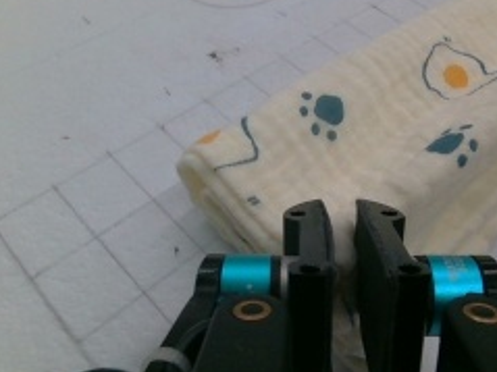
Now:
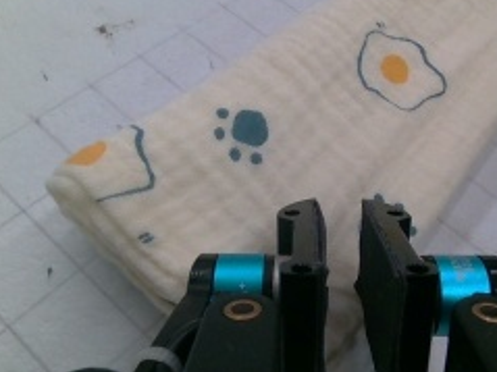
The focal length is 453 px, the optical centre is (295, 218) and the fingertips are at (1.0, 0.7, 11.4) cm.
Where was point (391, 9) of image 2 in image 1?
[458, 28]
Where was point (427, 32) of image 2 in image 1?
[488, 50]
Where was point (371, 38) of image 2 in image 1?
[437, 49]
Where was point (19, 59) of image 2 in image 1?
[146, 78]
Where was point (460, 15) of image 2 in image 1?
out of view
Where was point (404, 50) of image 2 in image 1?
[466, 63]
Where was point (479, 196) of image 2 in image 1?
out of view
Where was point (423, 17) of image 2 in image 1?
[486, 38]
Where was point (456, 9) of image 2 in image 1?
out of view
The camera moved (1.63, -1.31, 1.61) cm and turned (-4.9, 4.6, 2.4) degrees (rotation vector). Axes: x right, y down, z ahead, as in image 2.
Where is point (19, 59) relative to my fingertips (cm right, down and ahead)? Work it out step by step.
In image 1: (146, 78)
Lens distortion: small
Corrected for the turn = (146, 78) rotated by (4.9, -4.6, -2.4) degrees = (92, 37)
Parallax in x = 92 − 19 = 73 px
Pixels from centre = 92 − 295 = -203 px
Depth = (focal length × move right − pixels from centre × move ahead) / parallax = (453 × 1.63 − (-203) × 1.61) / 73 = (738.39 − (-326.83)) / 73 = 1065.22 / 73 = 14.6 cm
Right of the camera = (x − centre x) × depth / focal length = (19 − 295) × 14.6 / 453 = -8.9 cm
Down from the camera = (y − centre y) × depth / focal length = (59 − 218) × 14.6 / 453 = -5.1 cm
From the fingertips = (right, down, depth) − fingertips = (-8.9, -5.1, 14.6) − (1.0, 0.7, 11.4) = (-9.9, -5.8, 3.2) cm
Would closing now pinch that exact spot? no
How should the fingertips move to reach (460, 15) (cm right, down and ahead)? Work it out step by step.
In image 1: out of view, so can't triangulate
Estimated depth ≈ 16.0 cm
Right of the camera = (x − centre x) × depth / focal length = (460 − 295) × 16.0 / 453 = 5.8 cm
Down from the camera = (y − centre y) × depth / focal length = (15 − 218) × 16.0 / 453 = -7.2 cm
From the fingertips = (right, down, depth) − fingertips = (5.8, -7.2, 16.0) − (1.0, 0.7, 11.4) = (4.8, -7.9, 4.6) cm
Would closing now pinch that exact spot? no
